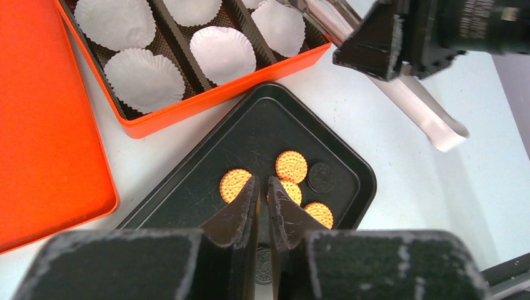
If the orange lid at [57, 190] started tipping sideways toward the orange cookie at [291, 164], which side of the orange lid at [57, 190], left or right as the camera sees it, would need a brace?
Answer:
right
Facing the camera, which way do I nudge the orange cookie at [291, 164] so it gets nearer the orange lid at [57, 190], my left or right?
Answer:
right
